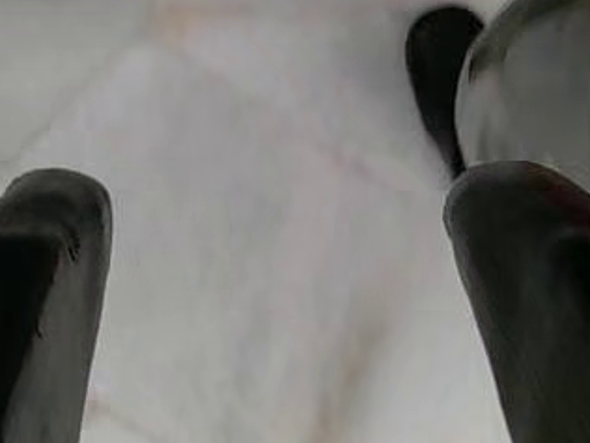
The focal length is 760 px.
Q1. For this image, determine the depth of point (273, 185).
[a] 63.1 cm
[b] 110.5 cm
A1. a

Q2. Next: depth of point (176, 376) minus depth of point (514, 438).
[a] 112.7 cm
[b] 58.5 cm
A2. b

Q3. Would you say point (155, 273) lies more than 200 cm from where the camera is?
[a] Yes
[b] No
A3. b

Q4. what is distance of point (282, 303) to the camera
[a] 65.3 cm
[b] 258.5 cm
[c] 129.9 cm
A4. a

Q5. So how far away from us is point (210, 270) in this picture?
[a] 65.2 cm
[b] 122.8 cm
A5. a

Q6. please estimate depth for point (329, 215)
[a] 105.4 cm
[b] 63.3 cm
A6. b

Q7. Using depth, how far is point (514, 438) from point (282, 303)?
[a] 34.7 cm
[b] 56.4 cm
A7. b

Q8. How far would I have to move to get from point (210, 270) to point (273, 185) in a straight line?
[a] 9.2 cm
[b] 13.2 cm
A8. a

